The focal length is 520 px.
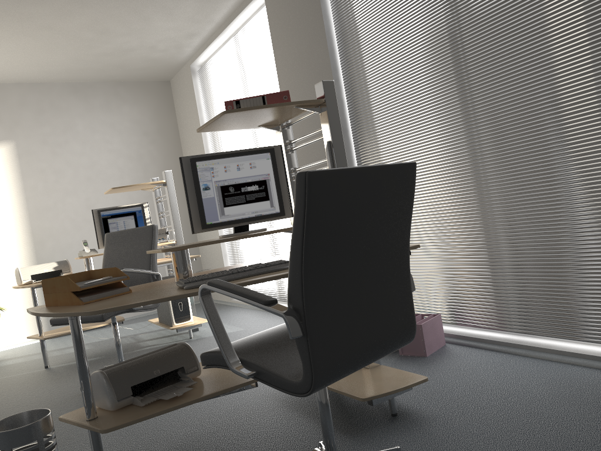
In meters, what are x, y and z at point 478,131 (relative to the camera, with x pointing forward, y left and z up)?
(2.92, -0.99, 0.52)

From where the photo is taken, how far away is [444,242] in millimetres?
3264

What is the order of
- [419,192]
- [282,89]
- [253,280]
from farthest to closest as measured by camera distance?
[282,89]
[419,192]
[253,280]

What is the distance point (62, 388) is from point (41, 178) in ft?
10.6

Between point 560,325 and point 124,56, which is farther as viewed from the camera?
point 124,56

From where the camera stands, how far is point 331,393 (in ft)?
8.83

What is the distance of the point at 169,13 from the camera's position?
4.86 metres

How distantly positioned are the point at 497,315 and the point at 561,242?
2.05 ft

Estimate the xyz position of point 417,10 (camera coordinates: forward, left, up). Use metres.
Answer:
(3.16, -0.71, 1.30)

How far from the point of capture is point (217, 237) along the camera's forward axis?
637 cm

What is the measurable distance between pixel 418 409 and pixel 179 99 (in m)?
5.51

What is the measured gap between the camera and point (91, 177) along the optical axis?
638 centimetres

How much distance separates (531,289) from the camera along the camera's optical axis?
2.78m

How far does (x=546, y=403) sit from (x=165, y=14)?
4462mm

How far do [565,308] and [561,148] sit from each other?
2.63 feet

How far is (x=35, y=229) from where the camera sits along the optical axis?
6036 millimetres

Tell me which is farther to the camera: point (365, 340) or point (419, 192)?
point (419, 192)

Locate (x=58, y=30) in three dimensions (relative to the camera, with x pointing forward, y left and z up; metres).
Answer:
(4.81, 2.23, 1.80)

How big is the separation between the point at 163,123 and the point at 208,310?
18.8 ft

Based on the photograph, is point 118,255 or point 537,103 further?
point 118,255

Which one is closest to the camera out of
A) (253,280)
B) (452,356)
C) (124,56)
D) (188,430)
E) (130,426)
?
(253,280)

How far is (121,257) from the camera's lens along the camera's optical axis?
3.84 metres

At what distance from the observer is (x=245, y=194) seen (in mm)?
2581
